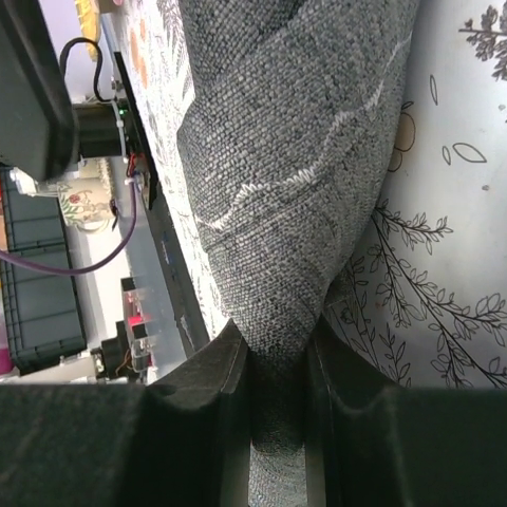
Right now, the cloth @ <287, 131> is 8.3 centimetres from the gripper tips.
